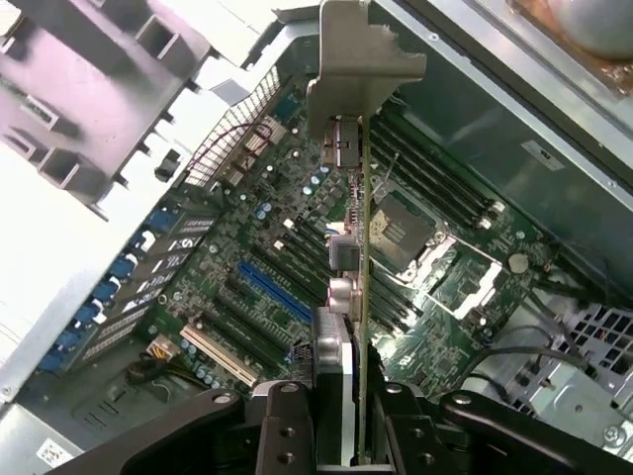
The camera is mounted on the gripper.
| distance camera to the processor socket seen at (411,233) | 375mm |
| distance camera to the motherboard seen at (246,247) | 378mm |
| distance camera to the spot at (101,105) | 384mm |
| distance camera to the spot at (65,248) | 395mm |
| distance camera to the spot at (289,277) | 371mm |
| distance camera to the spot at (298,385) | 110mm |
